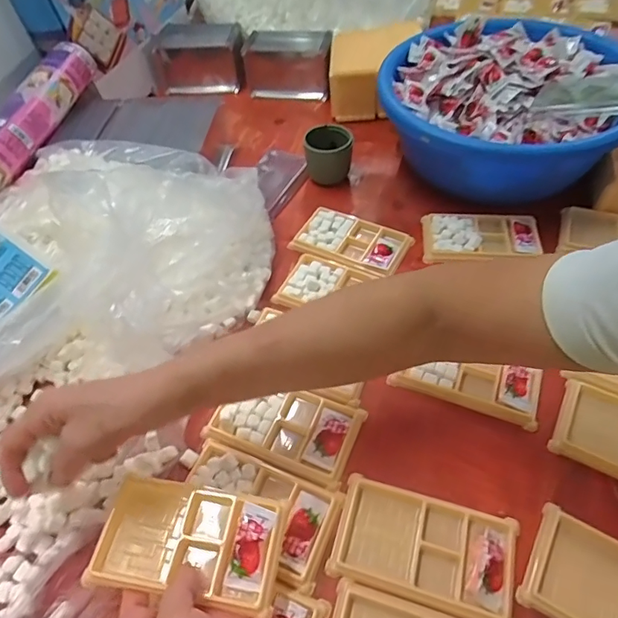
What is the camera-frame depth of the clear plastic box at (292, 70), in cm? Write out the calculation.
Opposite edges: (243, 62), (329, 62)
True size across the line of sight ≈ 14.8 cm
Apparent size = 329 - 243 = 86 px
Focal length ≈ 470 px
Depth = focal length · true size / apparent size = 470 · 14.8 / 86 = 80.9 cm
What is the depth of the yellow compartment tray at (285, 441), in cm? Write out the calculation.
Opposite edges: (216, 409), (346, 463)
True size across the line of sight ≈ 13.3 cm
Apparent size = √((346 - 216)² + (463 - 409)²) = 141 px
Depth = focal length · true size / apparent size = 470 · 13.3 / 141 = 44.3 cm
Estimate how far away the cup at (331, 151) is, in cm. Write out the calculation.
Opposite edges: (328, 124), (328, 186)
True size across the line of sight ≈ 8.6 cm
Apparent size = 186 - 124 = 62 px
Depth = focal length · true size / apparent size = 470 · 8.6 / 62 = 65.2 cm
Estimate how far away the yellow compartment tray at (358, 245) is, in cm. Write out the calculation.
Opposite edges: (302, 227), (404, 257)
True size across the line of sight ≈ 13.2 cm
Apparent size = √((404 - 302)² + (257 - 227)²) = 106 px
Depth = focal length · true size / apparent size = 470 · 13.2 / 106 = 58.5 cm
